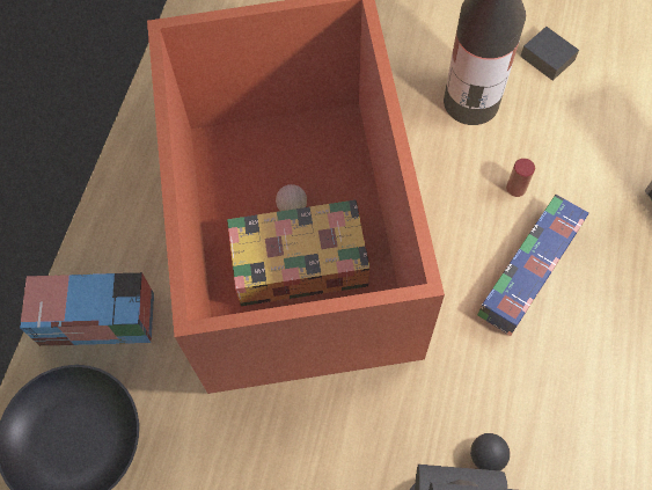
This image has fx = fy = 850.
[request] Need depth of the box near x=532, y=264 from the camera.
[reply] 1020 millimeters
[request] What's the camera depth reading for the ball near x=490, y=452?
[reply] 930 millimeters
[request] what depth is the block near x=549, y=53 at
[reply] 1159 millimeters
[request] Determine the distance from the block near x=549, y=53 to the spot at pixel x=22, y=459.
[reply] 846 millimeters
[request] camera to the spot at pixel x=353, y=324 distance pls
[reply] 854 millimeters
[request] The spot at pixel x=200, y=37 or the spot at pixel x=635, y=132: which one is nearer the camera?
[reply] the spot at pixel x=200, y=37
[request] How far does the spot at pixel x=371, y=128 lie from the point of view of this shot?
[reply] 1067 millimeters
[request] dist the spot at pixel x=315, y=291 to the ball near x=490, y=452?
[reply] 274 millimeters
